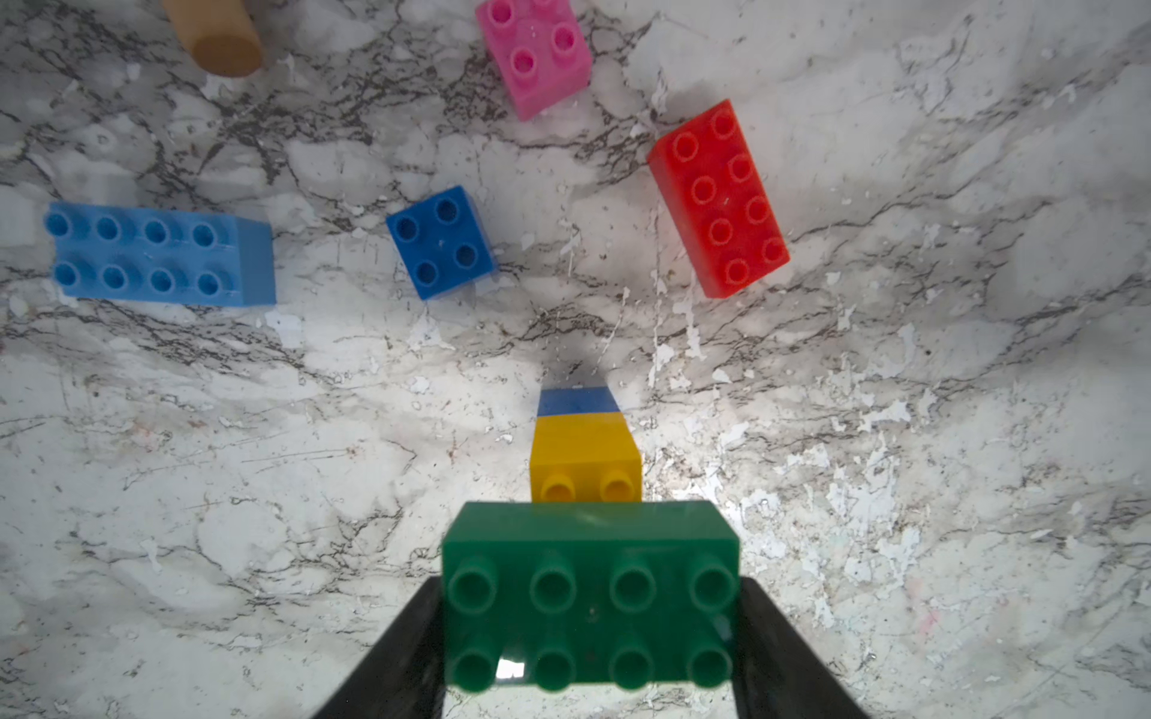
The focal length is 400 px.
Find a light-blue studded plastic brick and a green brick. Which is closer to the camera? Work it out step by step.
Light-blue studded plastic brick: at (186, 258), depth ~ 15.2 cm
Green brick: at (593, 592), depth ~ 8.0 cm
Depths: 8.0 < 15.2
Closer to the camera: green brick
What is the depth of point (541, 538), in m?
0.08
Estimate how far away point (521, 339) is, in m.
0.18
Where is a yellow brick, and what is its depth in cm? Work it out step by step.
Pixel: (585, 453)
Opposite edges: (531, 456), (639, 456)
Apparent size = 639 - 531 = 108 px
Real size ~ 3.1 cm
Depth = focal length * real size / apparent size = 400 * 3.1 / 108 = 11.5 cm
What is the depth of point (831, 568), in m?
0.21
